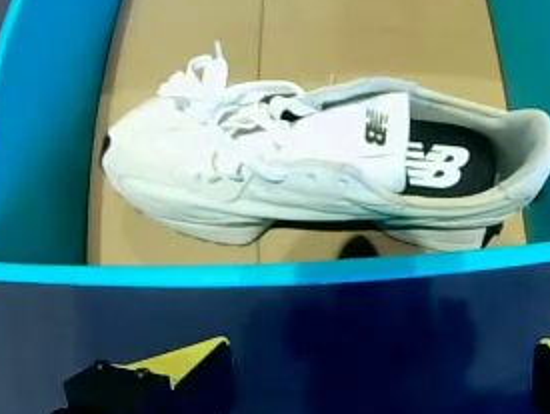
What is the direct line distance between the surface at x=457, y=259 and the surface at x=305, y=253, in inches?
6.0 in
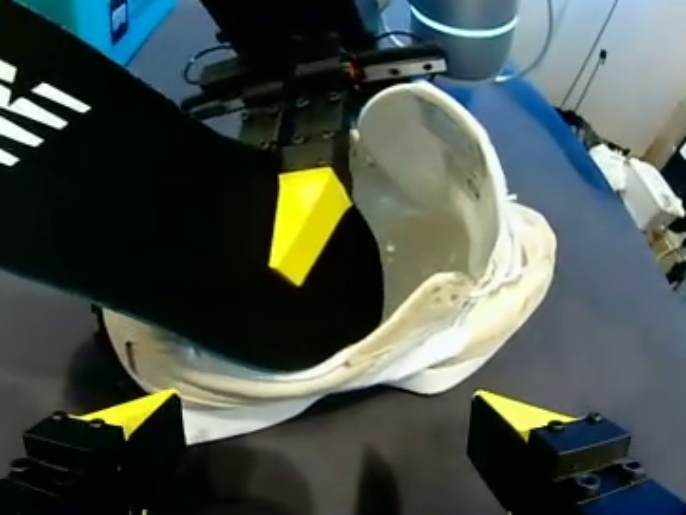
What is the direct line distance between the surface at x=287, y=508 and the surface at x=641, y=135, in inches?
123.3 in
